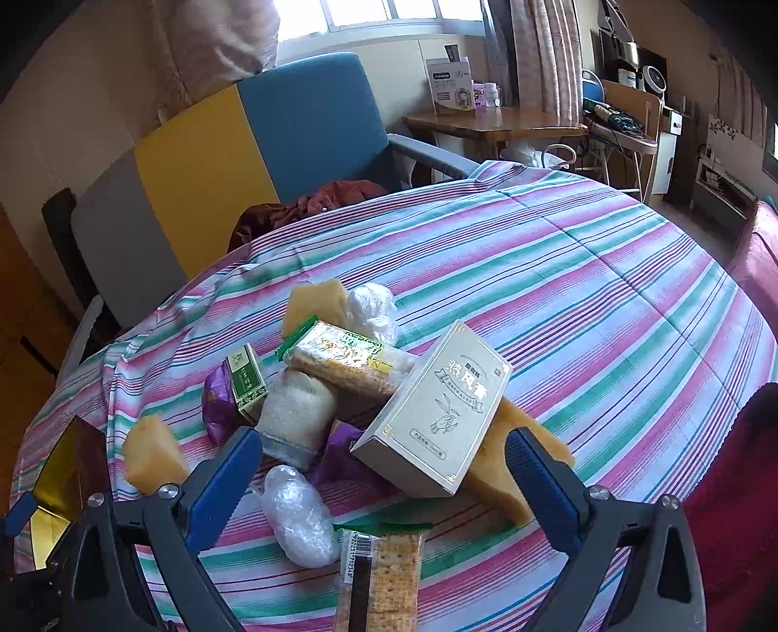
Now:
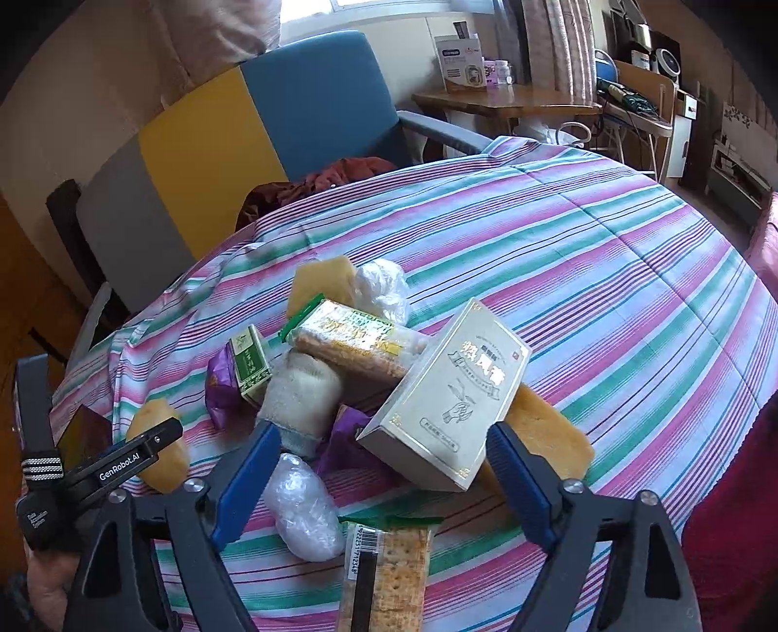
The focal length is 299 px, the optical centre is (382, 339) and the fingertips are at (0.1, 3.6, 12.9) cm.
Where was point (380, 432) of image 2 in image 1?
[374, 442]
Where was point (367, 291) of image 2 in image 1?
[358, 314]
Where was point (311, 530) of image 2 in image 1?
[308, 537]
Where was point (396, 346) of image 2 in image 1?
[386, 365]
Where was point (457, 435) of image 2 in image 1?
[444, 444]
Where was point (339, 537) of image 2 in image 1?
[334, 544]
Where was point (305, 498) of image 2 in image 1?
[303, 507]
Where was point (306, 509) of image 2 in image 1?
[303, 517]
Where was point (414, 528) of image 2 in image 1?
[406, 533]
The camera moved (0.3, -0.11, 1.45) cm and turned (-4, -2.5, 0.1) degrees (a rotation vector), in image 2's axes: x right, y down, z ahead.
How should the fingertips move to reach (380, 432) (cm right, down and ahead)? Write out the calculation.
Same point in image 1: (374, 442)
Lens distortion: too large to triangulate
Estimated depth ≈ 12.8 cm
Right of the camera = (x - centre x) * depth / focal length = (380 - 382) * 12.8 / 299 = -0.1 cm
Down from the camera = (y - centre y) * depth / focal length = (432 - 339) * 12.8 / 299 = 4.0 cm
Offset = (right, down, depth) - fingertips = (-0.1, 4.0, 12.8) - (0.1, 3.6, 12.9) = (-0.2, 0.4, -0.1) cm
Would closing now pinch that exact spot? yes
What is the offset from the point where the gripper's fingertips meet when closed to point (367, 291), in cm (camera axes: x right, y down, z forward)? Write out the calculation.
Same point in image 1: (358, 314)
Lens distortion: small
Corrected for the turn = (358, 314) rotated by (4, 2.5, -0.1) degrees = (371, 293)
Parallax in x = 371 - 367 = 4 px, too small to triangulate
Estimated depth ≈ 24.0 cm
Right of the camera = (x - centre x) * depth / focal length = (367 - 382) * 24.0 / 299 = -1.2 cm
Down from the camera = (y - centre y) * depth / focal length = (291 - 339) * 24.0 / 299 = -3.9 cm
Offset = (right, down, depth) - fingertips = (-1.2, -3.9, 24.0) - (0.1, 3.6, 12.9) = (-1.3, -7.5, 11.1) cm
Would closing now pinch that exact spot? no
